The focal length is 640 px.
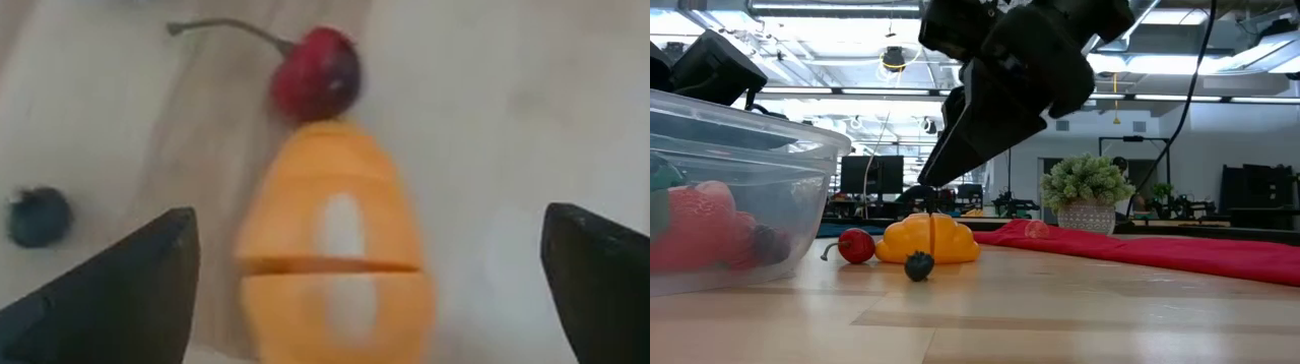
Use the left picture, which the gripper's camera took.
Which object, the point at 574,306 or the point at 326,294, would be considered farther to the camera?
the point at 326,294

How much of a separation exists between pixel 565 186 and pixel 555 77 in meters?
0.03

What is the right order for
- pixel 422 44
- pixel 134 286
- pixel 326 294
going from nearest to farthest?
pixel 134 286 → pixel 326 294 → pixel 422 44

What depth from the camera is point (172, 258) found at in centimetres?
9.1

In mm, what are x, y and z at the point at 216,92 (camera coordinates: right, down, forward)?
(-29, -24, 170)

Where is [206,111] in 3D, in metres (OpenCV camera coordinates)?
(-0.031, -0.019, 0.168)

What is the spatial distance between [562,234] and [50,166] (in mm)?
122

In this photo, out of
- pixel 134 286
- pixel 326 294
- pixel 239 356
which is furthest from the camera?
pixel 239 356

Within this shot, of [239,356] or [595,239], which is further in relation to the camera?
[239,356]

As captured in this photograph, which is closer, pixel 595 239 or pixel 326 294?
pixel 595 239

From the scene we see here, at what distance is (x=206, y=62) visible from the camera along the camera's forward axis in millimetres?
171

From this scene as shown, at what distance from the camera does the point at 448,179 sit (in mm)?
171

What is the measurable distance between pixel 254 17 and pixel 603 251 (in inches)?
4.63

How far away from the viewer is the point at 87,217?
0.16 meters

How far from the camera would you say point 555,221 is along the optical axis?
10.4 centimetres

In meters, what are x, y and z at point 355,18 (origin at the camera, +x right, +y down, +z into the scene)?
(0.009, -0.046, 0.178)

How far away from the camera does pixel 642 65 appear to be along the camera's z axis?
184mm

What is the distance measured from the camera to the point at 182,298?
97 millimetres

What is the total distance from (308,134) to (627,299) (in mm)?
79

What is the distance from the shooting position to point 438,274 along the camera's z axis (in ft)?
0.54

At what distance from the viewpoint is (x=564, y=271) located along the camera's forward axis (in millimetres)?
102

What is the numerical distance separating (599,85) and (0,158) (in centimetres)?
16.2

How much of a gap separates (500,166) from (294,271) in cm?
7.1
